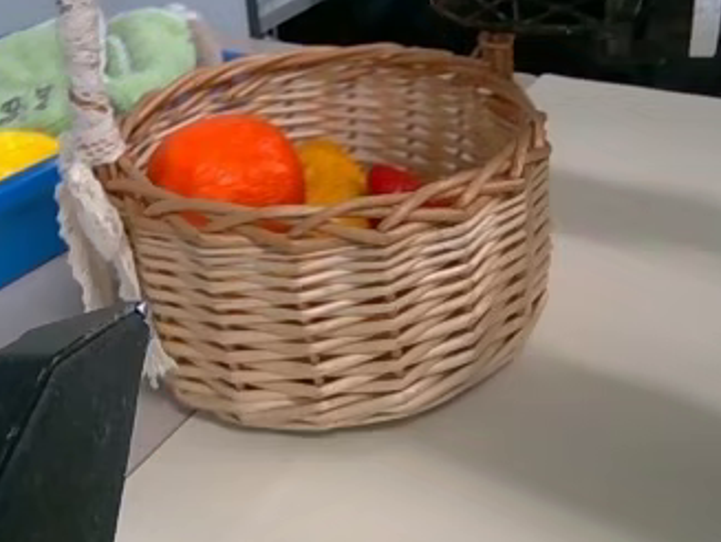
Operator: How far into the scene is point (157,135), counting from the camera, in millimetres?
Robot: 425mm
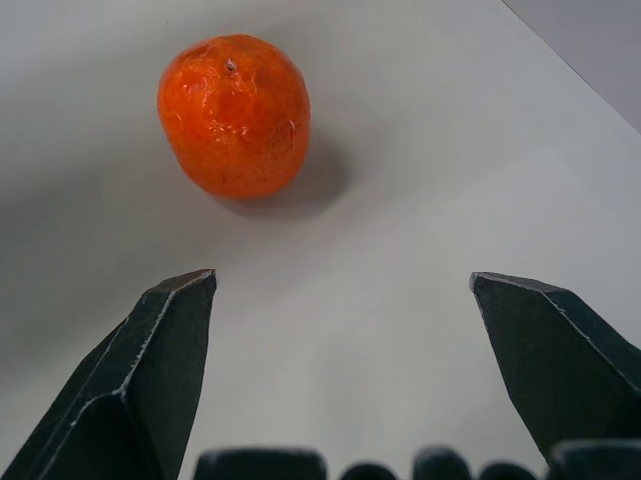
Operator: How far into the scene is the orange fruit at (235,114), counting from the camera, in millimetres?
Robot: 154mm
